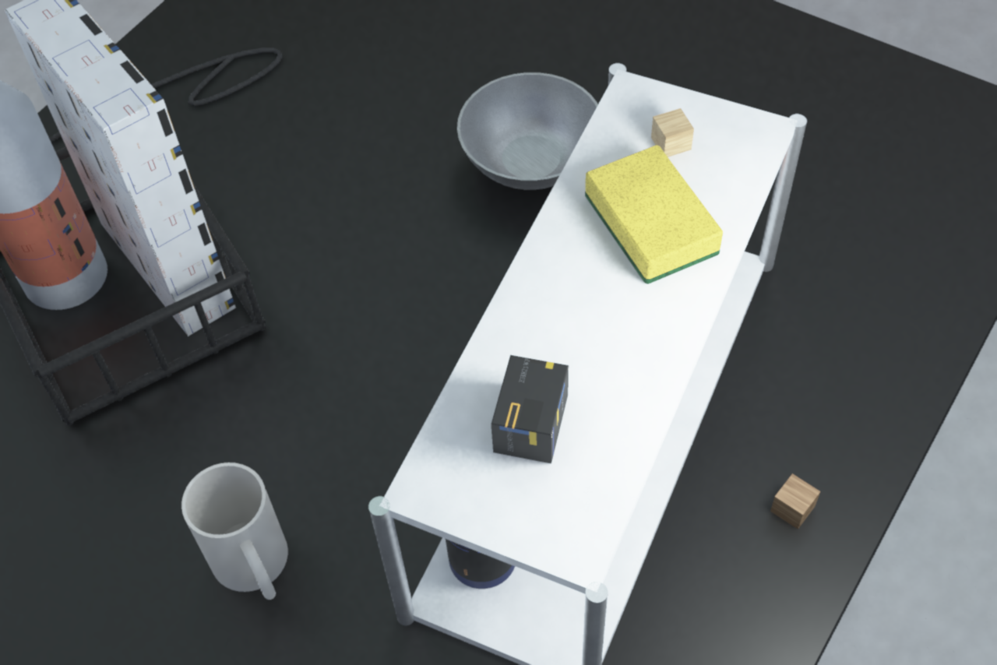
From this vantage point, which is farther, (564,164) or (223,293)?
(564,164)

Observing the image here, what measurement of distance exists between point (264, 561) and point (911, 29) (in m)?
2.024

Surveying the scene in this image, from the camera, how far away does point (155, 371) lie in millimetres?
1274

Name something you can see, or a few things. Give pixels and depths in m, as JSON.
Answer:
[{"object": "block", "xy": [672, 132], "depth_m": 1.122}, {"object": "sponge", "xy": [653, 214], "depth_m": 1.067}]

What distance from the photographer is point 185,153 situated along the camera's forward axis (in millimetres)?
1454

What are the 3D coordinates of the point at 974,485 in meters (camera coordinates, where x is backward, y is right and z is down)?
(-2.063, 0.757, 0.244)

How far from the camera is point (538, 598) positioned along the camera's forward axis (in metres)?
1.128

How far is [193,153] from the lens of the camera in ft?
4.769

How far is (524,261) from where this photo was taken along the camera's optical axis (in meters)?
1.082

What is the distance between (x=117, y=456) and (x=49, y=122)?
18.30 inches

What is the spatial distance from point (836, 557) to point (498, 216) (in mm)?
500

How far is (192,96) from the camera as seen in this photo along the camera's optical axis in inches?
58.91

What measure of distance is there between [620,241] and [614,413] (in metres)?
0.161

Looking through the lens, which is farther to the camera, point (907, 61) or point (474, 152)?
point (907, 61)

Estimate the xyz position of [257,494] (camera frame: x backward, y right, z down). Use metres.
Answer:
(-1.134, -0.211, 0.142)

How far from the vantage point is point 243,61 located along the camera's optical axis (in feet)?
5.033

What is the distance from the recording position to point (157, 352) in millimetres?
1249

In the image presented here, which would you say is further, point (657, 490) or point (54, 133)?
point (54, 133)
